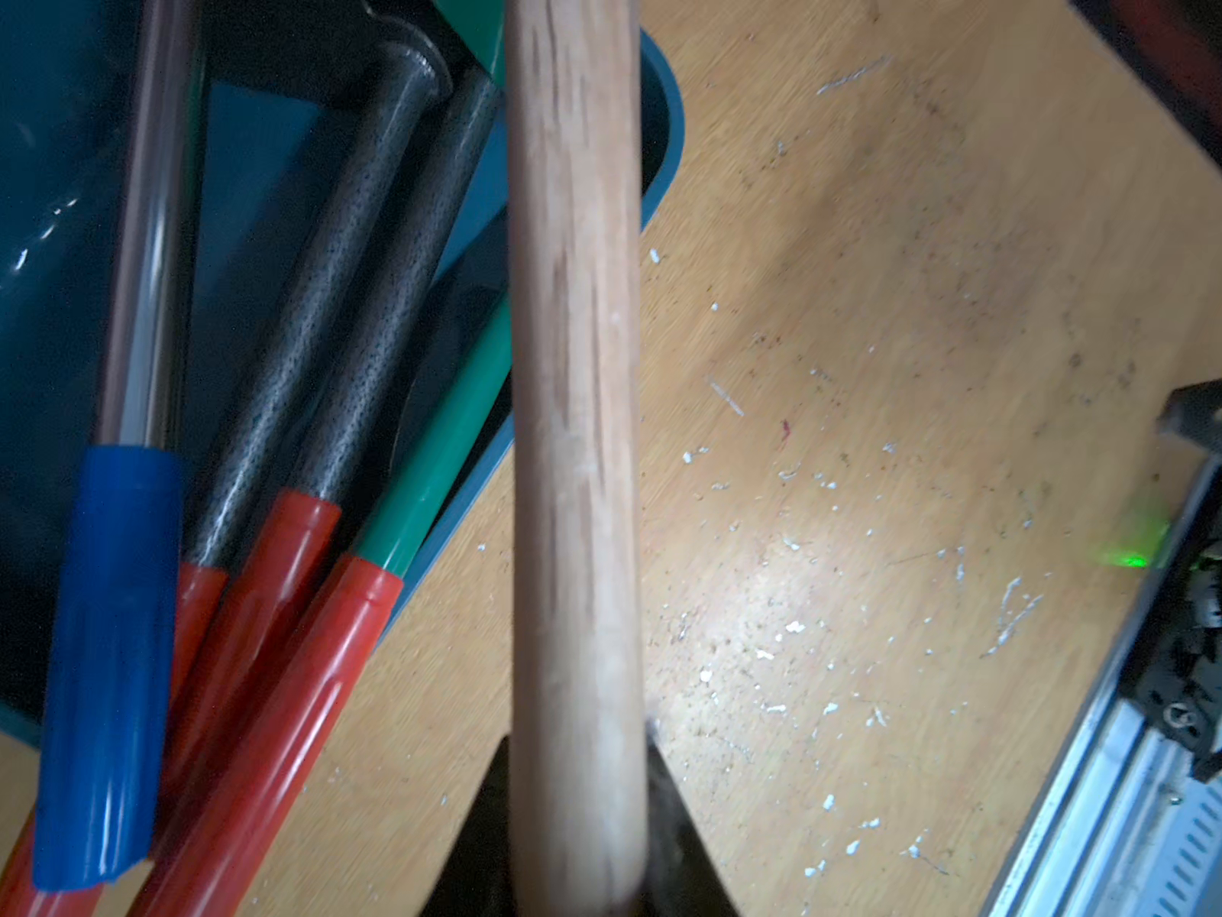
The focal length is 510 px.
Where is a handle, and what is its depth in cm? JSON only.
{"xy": [576, 772], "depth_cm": 6.4}
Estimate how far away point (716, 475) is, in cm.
30.2
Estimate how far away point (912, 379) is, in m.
0.33
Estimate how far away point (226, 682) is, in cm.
17.3
